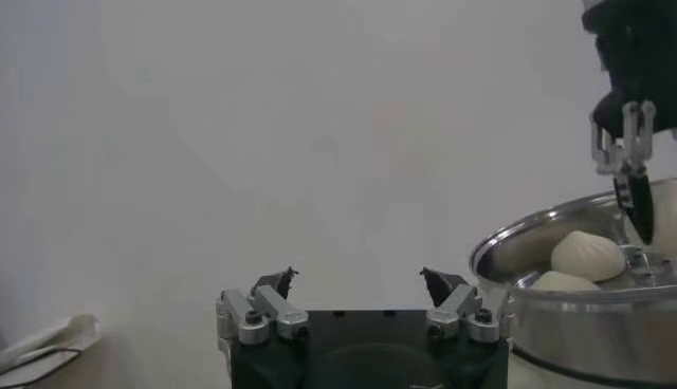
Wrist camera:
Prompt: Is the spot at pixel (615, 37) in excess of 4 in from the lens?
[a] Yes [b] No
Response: a

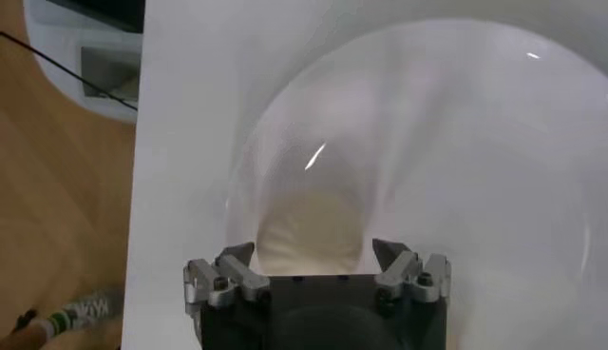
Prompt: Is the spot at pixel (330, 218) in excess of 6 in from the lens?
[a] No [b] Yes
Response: b

